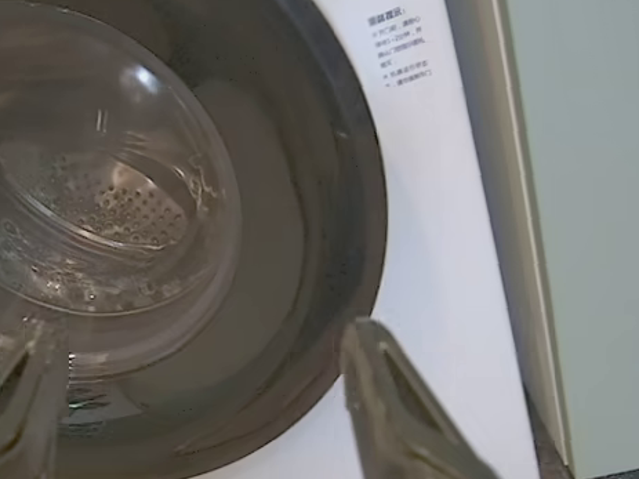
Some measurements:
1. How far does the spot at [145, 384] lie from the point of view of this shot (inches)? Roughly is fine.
The spot at [145, 384] sits 21 inches from the camera.
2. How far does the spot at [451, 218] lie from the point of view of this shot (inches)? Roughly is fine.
The spot at [451, 218] sits 20 inches from the camera.
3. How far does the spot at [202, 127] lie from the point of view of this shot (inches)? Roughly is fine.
The spot at [202, 127] sits 18 inches from the camera.
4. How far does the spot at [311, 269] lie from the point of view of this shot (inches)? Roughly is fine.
The spot at [311, 269] sits 19 inches from the camera.
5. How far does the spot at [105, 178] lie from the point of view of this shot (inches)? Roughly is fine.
The spot at [105, 178] sits 19 inches from the camera.
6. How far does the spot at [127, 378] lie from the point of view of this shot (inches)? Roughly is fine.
The spot at [127, 378] sits 21 inches from the camera.
